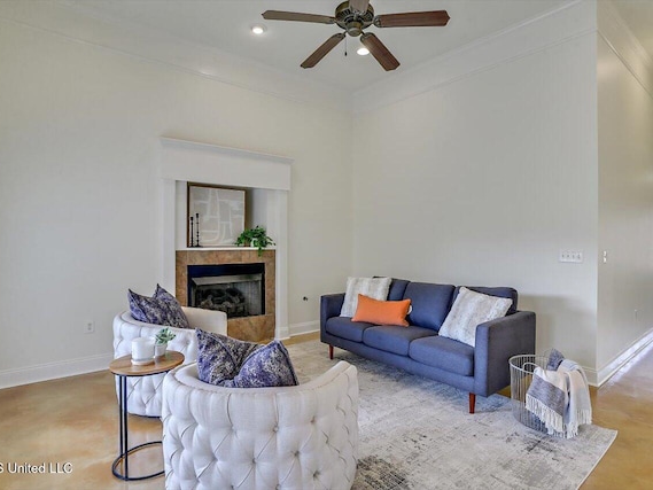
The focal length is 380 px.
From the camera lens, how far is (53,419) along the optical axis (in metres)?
2.87

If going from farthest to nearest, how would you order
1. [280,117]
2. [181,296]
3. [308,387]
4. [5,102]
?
[280,117], [181,296], [5,102], [308,387]

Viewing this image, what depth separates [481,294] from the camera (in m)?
3.39

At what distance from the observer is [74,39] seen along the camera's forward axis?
12.4 ft

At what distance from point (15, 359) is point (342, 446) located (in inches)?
132

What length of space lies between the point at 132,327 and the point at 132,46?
302 centimetres

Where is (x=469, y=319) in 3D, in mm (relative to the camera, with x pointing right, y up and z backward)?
(1221, -634, -3217)

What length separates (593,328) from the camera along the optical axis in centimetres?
336

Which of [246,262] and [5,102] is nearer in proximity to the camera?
[5,102]

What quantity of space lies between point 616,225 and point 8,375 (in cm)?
585

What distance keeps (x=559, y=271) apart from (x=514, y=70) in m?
2.11

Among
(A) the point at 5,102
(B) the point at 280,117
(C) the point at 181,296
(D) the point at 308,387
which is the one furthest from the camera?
(B) the point at 280,117

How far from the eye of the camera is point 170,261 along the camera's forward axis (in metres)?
4.31

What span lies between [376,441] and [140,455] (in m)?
1.46

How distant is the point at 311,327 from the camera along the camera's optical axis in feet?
18.2

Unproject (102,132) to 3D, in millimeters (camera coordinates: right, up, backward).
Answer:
(-2232, 1125, -3931)

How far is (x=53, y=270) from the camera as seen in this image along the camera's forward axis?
3.69 m

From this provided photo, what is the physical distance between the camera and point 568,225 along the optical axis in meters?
3.51

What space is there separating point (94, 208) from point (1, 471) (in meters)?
2.37

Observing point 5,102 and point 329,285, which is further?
point 329,285

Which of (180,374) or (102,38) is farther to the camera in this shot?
(102,38)

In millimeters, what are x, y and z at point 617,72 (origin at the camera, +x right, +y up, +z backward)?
(2933, 1730, -3751)

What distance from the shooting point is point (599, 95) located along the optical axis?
3371mm
